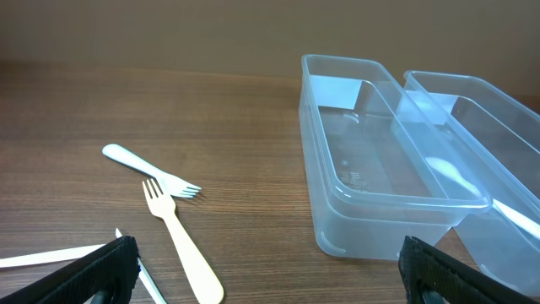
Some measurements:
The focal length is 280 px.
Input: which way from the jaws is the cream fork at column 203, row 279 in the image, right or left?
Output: left
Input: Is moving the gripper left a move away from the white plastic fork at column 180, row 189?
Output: no
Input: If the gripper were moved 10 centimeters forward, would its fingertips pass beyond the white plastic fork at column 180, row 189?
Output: no
